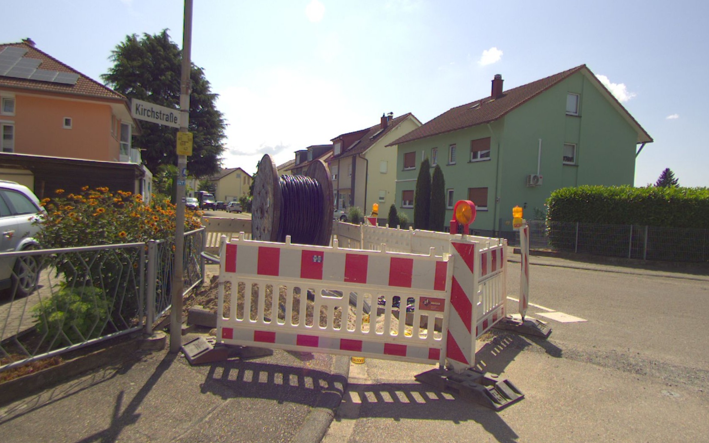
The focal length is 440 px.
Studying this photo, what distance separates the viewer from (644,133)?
28002 millimetres

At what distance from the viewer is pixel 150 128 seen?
42.9 meters

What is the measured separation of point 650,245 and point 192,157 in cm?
4310

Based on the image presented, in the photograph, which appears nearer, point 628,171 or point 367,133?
point 628,171

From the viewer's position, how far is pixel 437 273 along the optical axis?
3982 millimetres

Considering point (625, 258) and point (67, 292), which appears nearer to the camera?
point (67, 292)

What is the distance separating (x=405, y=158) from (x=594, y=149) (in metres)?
12.2

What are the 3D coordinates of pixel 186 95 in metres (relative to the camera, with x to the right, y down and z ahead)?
(-1.54, -1.11, 3.93)

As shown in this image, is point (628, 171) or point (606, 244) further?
point (628, 171)

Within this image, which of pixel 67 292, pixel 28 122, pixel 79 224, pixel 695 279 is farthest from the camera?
pixel 28 122

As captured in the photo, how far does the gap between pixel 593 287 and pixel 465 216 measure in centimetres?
1829

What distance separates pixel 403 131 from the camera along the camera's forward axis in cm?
3499

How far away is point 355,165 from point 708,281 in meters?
33.8

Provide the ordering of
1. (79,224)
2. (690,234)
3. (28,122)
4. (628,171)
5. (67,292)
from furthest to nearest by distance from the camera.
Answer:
(628,171) > (28,122) > (690,234) > (79,224) > (67,292)

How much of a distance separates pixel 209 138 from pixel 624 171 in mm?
37444

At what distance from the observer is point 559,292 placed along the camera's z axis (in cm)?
808

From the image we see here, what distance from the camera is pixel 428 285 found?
13.1 feet

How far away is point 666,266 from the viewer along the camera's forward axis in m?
14.0

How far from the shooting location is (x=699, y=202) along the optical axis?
48.7ft

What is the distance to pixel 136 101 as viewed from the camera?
355cm

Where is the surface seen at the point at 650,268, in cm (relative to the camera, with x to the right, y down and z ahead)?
(864, 131, 1347)

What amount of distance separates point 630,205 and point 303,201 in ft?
38.7

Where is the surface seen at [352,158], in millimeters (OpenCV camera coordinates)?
(-254, -5998, 43451)
